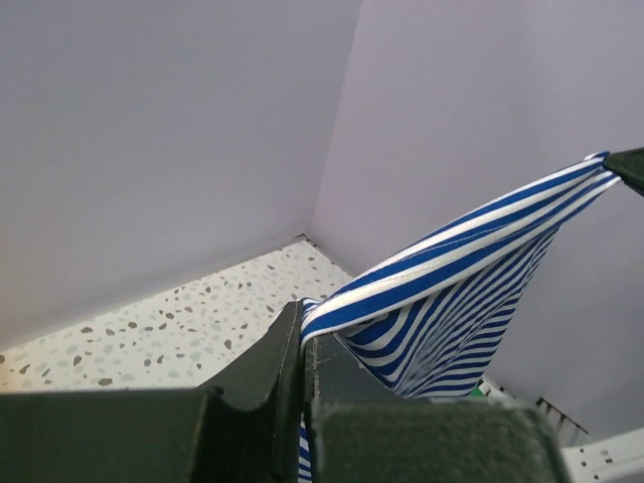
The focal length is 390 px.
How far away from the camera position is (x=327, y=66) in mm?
894

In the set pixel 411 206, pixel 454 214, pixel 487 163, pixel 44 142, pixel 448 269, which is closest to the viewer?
pixel 448 269

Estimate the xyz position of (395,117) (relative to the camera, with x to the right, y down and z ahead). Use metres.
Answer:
(0.154, -0.291, 0.892)

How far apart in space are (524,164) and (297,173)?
0.532 metres

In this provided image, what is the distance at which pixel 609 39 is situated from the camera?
598mm

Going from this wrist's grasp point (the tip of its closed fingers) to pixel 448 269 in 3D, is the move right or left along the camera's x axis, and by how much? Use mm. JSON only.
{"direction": "right", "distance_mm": 58}

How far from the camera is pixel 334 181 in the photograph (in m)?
1.078

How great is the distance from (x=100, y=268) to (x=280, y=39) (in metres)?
0.562

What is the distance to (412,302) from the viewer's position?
0.489 ft

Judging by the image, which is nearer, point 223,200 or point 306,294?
point 223,200

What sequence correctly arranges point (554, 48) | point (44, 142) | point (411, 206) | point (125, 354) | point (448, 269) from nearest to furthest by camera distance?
1. point (448, 269)
2. point (44, 142)
3. point (554, 48)
4. point (125, 354)
5. point (411, 206)

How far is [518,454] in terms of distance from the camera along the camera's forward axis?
30 millimetres

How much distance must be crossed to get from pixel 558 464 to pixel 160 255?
881mm

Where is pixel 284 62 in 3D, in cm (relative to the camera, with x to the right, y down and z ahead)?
(-9.1, -37.3, 80.1)

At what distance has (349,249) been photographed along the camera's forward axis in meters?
1.102

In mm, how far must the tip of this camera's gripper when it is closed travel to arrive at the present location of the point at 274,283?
820

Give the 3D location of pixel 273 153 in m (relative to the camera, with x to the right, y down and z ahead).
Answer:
(-0.129, -0.213, 0.913)

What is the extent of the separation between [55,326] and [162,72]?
49.6 centimetres

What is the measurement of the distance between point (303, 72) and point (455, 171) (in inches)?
15.41

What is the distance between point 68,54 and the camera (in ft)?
1.758

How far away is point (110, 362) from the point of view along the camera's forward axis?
68.5cm

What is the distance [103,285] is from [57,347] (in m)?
0.134

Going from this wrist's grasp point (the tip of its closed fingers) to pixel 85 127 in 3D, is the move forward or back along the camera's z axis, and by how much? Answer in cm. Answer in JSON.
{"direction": "forward", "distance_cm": 44.8}

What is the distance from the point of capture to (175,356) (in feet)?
2.383

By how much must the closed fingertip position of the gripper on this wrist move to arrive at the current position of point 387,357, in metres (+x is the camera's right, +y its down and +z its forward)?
(0.031, 0.019, 0.003)

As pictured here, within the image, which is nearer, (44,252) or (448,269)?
(448,269)
